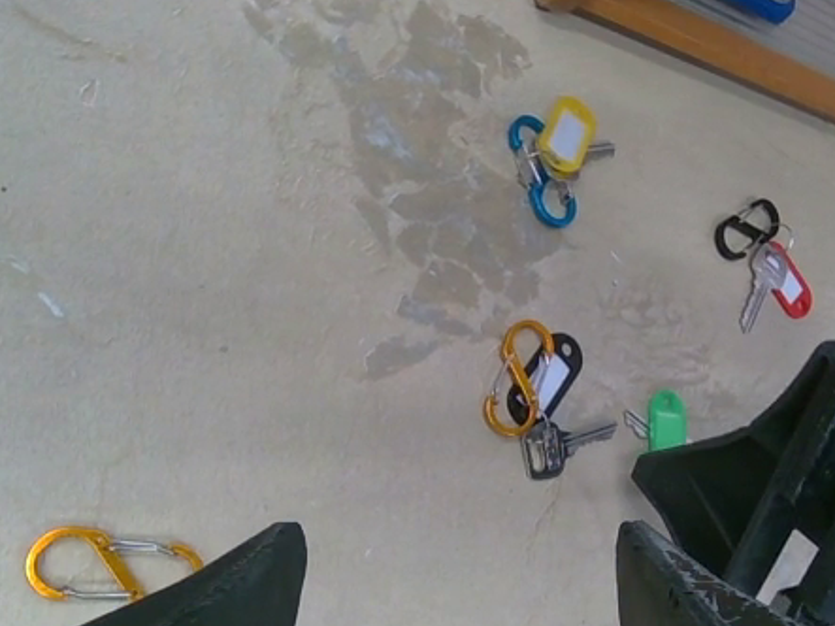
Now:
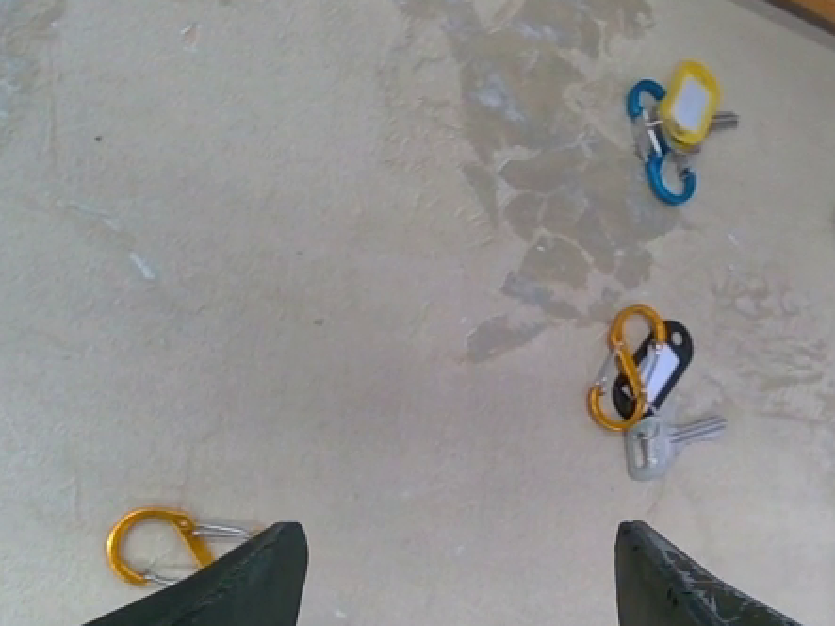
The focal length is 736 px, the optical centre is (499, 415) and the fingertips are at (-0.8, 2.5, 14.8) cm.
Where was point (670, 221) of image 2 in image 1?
[554, 242]
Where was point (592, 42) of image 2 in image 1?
[473, 83]
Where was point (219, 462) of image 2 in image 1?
[132, 483]
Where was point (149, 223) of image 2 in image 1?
[56, 264]
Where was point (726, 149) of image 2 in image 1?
[604, 175]
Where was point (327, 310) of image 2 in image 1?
[230, 337]
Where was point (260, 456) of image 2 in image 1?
[172, 474]
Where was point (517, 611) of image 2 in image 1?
[426, 608]
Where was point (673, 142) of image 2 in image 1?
[552, 171]
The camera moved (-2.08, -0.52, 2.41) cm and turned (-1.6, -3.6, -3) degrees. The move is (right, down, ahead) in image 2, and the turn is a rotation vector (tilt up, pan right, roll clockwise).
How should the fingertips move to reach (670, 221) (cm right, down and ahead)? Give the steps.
In image 1: (554, 242)
Lens distortion: small
Without the rotation = (554, 242) rotated by (1.6, 3.6, 3) degrees = (611, 223)
Shift in x = 611 - 670 = -59 px
Pixels from centre = 611 - 499 = 112 px
Depth = (focal length * move right - pixels from centre * move ahead) / shift = (736 * (-2.08) - 112 * 2.41) / (-59) = (-1530.88 - 269.92) / (-59) = -1800.8 / (-59) = 30.5 cm
Right of the camera = (x - centre x) * depth / focal length = (670 - 499) * 30.5 / 736 = 7.1 cm
Down from the camera = (y - centre y) * depth / focal length = (221 - 415) * 30.5 / 736 = -8.0 cm
From the fingertips = (right, down, depth) - fingertips = (7.1, -8.0, 30.5) - (-0.8, 2.5, 14.8) = (7.9, -10.5, 15.7) cm
Is that point where the fingertips would close? no
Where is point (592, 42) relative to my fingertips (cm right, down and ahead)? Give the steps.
In image 1: (473, 83)
Lens distortion: small
Without the rotation = (473, 83) rotated by (1.6, 3.6, 3) degrees = (537, 58)
Shift in x = 537 - 592 = -55 px
Pixels from centre = 537 - 499 = 38 px
Depth = (focal length * move right - pixels from centre * move ahead) / shift = (736 * (-2.08) - 38 * 2.41) / (-55) = (-1530.88 - 91.58) / (-55) = -1622.46 / (-55) = 29.5 cm
Right of the camera: about 3.8 cm
Down from the camera: about -15.1 cm
From the fingertips = (right, down, depth) - fingertips = (3.8, -15.1, 29.5) - (-0.8, 2.5, 14.8) = (4.6, -17.6, 14.7) cm
Is that point where the fingertips would close? no
